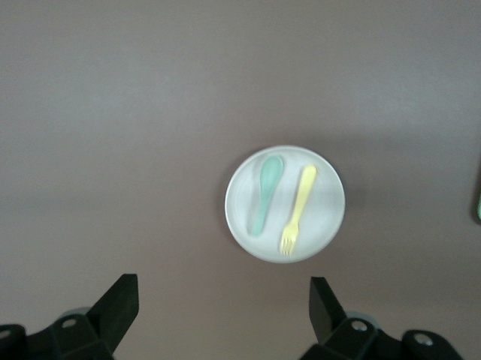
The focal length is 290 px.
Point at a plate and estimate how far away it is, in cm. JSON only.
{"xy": [324, 203], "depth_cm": 50.2}
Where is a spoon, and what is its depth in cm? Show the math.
Pixel: (265, 193)
Opposite edges: (255, 234), (275, 155)
Apparent size = sqrt((275 - 255)**2 + (234 - 155)**2) = 81 px
Real size ~ 14.3 cm
Distance = focal length * real size / apparent size = 290 * 14.3 / 81 = 51.2 cm
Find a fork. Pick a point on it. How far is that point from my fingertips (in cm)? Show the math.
Where the fingertips would meet: at (224, 293), depth ~ 16.4 cm
Fork: at (297, 209), depth ~ 49.9 cm
Forward = object depth - fingertip depth = 49.9 - 16.4 = 33.5 cm
Right of the fingertips ~ 10.3 cm
Down from the fingertips ~ -1.7 cm
Total distance = sqrt(forward**2 + right**2 + down**2) = sqrt(33.5**2 + 10.3**2 + (-1.7)**2) = 35.1 cm
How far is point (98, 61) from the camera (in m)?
0.446
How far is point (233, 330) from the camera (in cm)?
55.8
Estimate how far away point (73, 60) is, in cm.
44.5
